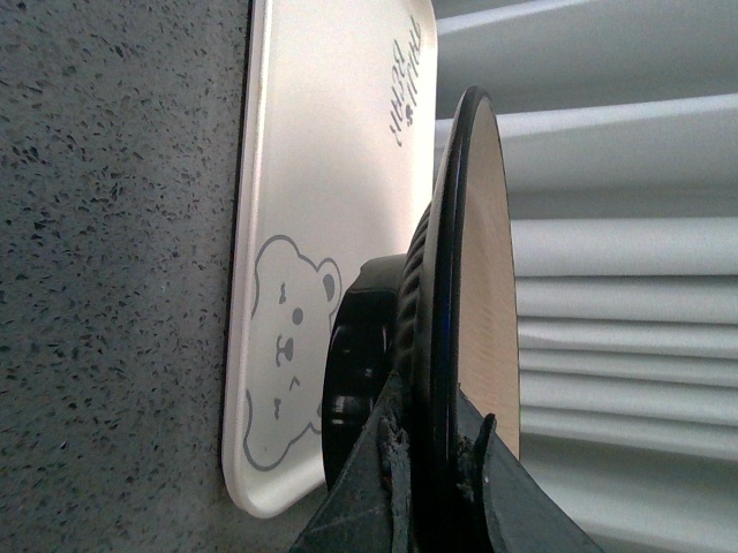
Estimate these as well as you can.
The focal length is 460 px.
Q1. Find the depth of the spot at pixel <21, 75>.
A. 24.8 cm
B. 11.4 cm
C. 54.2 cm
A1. B.

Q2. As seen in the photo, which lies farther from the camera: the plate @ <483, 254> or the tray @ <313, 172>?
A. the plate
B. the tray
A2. B.

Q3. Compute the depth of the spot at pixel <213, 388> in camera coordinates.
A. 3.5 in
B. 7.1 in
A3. B.

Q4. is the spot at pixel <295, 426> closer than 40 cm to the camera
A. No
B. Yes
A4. B.

